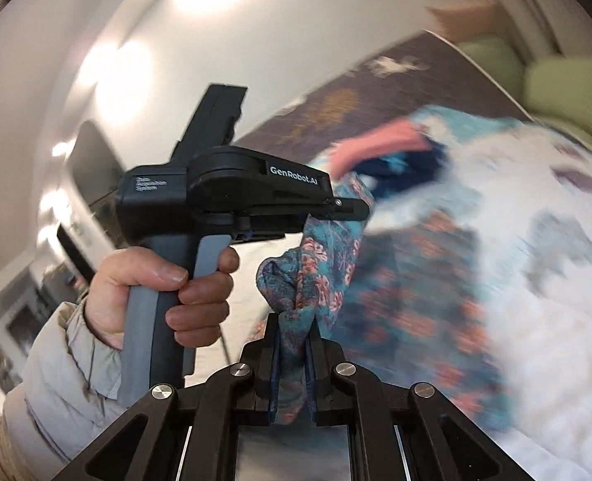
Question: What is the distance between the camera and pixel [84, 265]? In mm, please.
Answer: approx. 2840 millimeters

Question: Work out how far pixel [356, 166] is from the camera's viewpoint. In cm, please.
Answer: approx. 42.3 centimeters

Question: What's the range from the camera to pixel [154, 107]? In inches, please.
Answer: approx. 57.2 inches

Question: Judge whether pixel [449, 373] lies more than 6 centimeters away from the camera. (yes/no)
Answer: yes

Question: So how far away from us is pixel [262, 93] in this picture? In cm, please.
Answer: approx. 128.4 centimeters

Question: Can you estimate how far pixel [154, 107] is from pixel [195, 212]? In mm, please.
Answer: approx. 1911 millimeters

